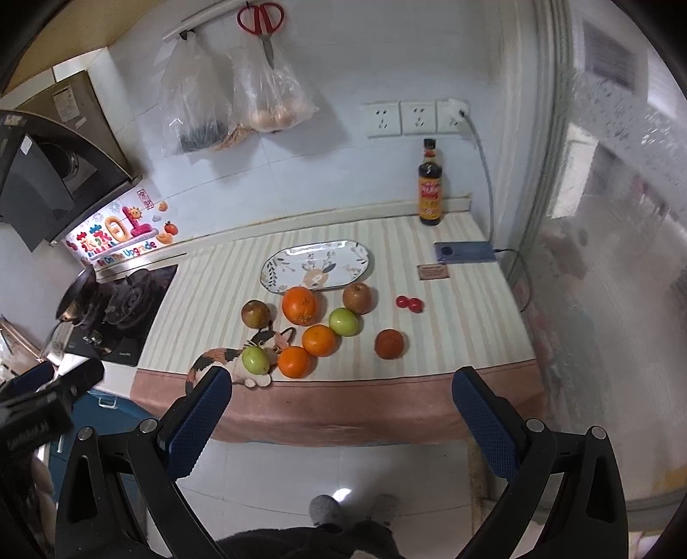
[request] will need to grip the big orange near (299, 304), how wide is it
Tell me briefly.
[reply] The big orange near (299, 304): about 7.5 cm.
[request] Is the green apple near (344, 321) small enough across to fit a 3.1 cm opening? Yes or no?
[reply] no
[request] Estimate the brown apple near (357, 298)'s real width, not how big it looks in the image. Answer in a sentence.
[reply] I'd estimate 6.5 cm.
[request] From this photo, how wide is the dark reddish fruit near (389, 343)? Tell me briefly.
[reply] Best guess: 5.8 cm.
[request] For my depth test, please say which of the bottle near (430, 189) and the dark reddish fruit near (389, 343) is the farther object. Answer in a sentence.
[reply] It would be the bottle.
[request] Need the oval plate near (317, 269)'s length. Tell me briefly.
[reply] Maybe 28.4 cm.
